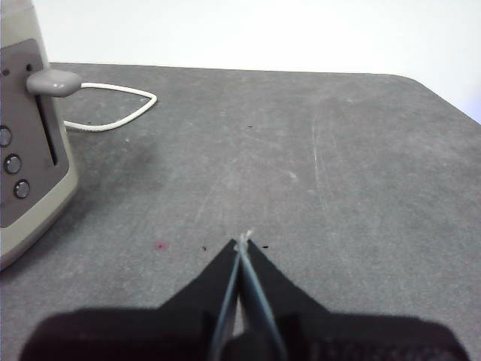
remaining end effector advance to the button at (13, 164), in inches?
4.2 in.
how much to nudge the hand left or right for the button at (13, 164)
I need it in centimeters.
15.9 cm left.
